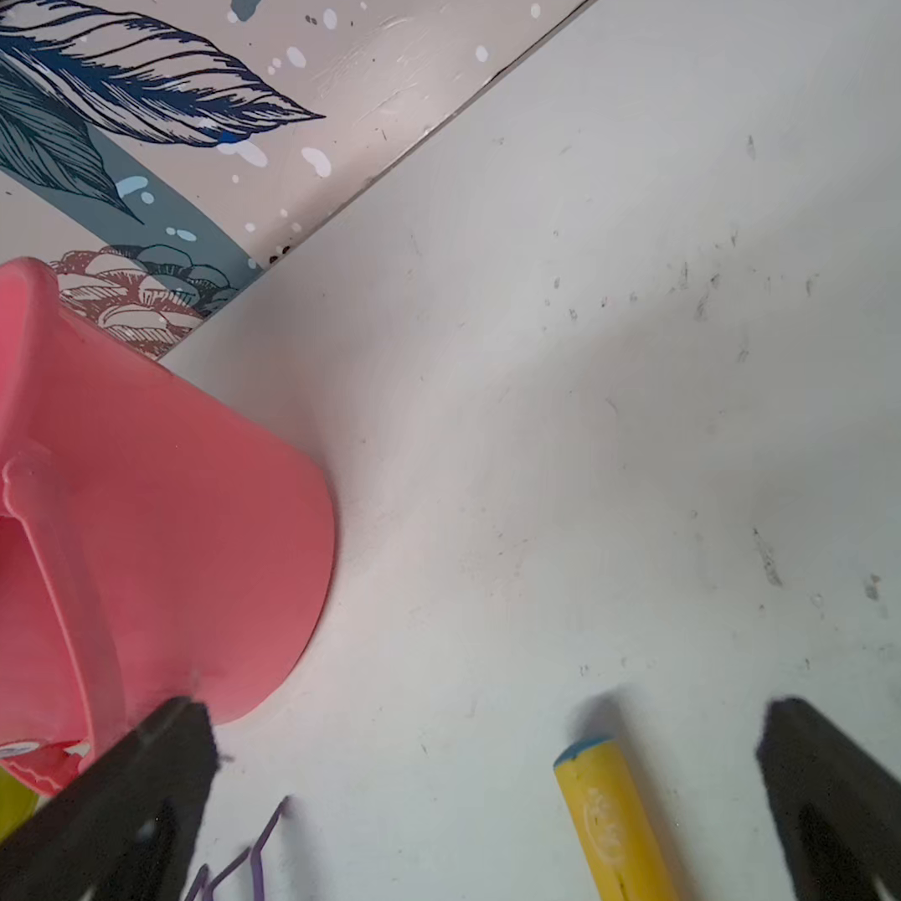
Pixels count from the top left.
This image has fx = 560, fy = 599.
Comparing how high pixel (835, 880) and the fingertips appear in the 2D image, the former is lower.
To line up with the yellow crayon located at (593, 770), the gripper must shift right.
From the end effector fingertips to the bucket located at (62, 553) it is 0.164 metres.
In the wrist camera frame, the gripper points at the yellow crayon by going down.
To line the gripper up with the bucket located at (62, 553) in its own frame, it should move 0.139 metres to the left and 0.035 metres down.
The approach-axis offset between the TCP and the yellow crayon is 0.062 metres.
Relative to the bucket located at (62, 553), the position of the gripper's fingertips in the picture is lower.
